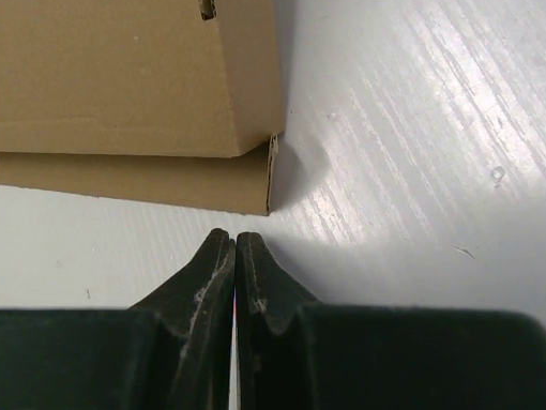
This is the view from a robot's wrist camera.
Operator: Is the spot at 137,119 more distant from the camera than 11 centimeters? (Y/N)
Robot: Y
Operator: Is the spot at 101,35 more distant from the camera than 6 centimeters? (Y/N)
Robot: Y
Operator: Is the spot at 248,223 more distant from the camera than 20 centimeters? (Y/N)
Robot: N
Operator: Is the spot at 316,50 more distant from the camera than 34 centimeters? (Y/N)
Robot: N
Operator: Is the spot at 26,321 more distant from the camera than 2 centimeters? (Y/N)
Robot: Y
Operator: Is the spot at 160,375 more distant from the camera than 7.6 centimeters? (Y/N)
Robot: N
